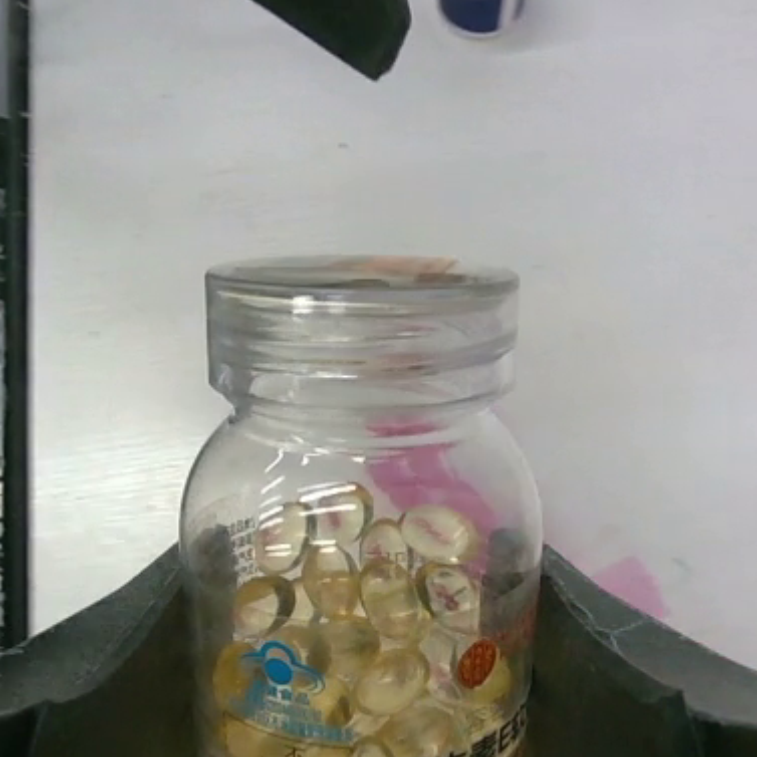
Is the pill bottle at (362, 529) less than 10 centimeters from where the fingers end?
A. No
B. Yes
B.
